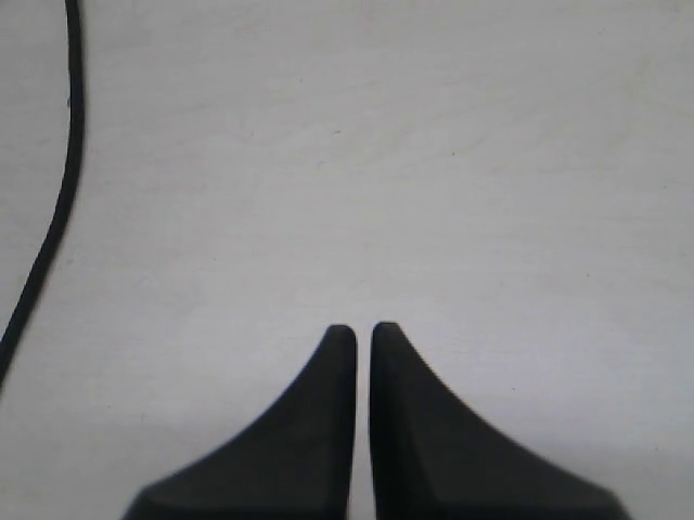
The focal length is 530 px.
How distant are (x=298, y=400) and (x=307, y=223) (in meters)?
0.18

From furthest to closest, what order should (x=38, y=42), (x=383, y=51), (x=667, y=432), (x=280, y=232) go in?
1. (x=38, y=42)
2. (x=383, y=51)
3. (x=280, y=232)
4. (x=667, y=432)

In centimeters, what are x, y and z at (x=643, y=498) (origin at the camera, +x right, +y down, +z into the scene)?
(11.4, 9.9, 20.6)

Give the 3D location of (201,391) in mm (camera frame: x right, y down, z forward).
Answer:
(-65, 69, 241)

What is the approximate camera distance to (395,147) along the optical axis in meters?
0.26

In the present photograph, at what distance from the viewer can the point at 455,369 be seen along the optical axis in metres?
0.23

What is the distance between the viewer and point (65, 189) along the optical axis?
0.28 meters

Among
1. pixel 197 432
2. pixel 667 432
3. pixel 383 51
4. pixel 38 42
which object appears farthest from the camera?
pixel 38 42

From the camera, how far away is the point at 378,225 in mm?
253

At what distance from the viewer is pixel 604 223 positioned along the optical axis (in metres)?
0.24

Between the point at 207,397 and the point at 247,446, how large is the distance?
0.18 metres

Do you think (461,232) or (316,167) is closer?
(461,232)

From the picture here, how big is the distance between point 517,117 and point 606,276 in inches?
3.36

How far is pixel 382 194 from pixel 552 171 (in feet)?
0.26

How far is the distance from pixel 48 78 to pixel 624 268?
1.037ft

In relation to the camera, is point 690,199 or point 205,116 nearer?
point 690,199

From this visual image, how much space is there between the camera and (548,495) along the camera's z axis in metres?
0.05

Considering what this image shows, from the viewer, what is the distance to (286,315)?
0.808 feet

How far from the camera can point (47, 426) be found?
0.807 feet

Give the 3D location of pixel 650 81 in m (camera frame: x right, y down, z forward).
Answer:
(0.145, -0.075, 0.257)

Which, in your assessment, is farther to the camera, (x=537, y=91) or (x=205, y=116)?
(x=205, y=116)

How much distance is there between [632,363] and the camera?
8.68 inches

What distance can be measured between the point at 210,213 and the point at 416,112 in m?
0.12
